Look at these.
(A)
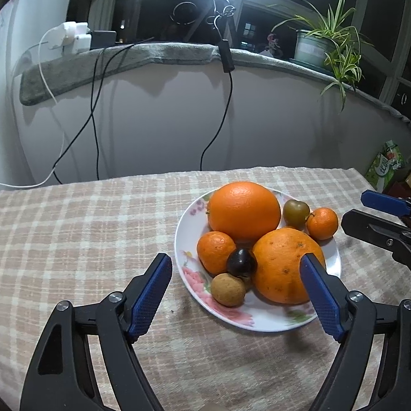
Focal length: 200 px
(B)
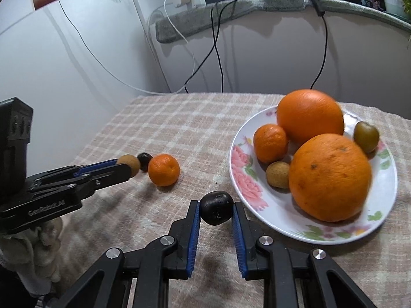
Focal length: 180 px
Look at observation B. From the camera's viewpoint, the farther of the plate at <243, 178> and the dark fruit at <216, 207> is the plate.
